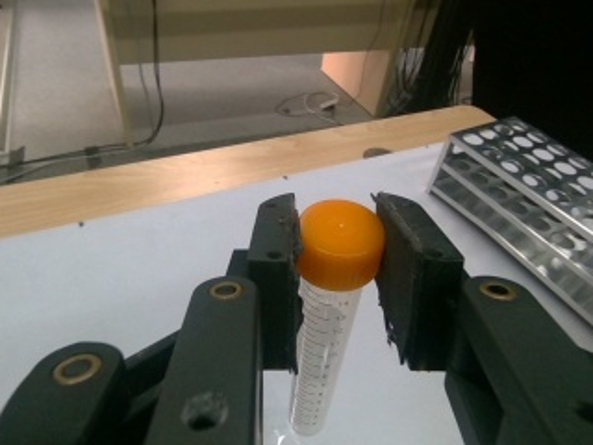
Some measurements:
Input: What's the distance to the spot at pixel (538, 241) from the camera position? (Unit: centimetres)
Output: 33.9 cm
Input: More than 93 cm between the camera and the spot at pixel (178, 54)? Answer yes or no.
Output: Yes
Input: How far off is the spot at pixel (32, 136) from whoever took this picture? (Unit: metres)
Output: 1.569 m
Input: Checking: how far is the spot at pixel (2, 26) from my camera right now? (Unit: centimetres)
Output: 234.1 cm
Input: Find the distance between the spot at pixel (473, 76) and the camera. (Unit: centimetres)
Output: 140.4 cm
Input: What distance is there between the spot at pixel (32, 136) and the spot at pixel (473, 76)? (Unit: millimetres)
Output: 1677 mm
